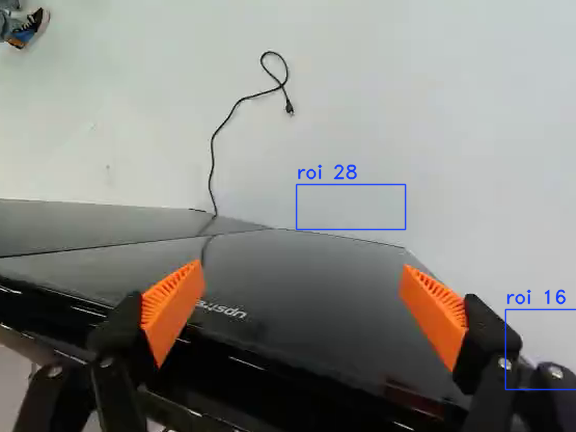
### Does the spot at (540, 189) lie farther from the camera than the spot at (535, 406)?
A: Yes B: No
A

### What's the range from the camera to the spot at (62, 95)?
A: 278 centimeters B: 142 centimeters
B

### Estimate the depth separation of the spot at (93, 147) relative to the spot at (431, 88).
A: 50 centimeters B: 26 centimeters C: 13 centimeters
A

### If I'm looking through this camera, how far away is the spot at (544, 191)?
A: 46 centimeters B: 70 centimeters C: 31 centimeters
B

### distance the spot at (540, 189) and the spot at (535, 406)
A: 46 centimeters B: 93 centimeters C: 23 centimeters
B

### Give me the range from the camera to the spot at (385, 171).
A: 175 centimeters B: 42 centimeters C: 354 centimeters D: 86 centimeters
D

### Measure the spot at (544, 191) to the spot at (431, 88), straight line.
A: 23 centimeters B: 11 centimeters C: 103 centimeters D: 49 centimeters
D

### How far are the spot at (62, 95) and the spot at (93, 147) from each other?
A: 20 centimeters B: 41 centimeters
B

